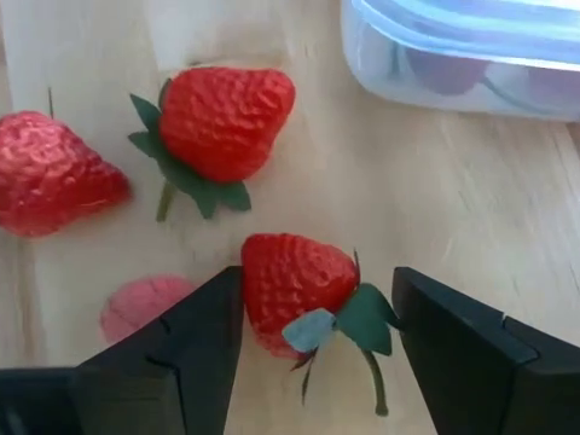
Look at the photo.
| the strawberry at x=288, y=280 camera depth | 0.100 m. |
| camera depth of the spot at pixel x=117, y=135 | 0.125 m. |
| spatial distance the spot at pixel x=80, y=335 to the strawberry at x=288, y=280 | 0.066 m. |
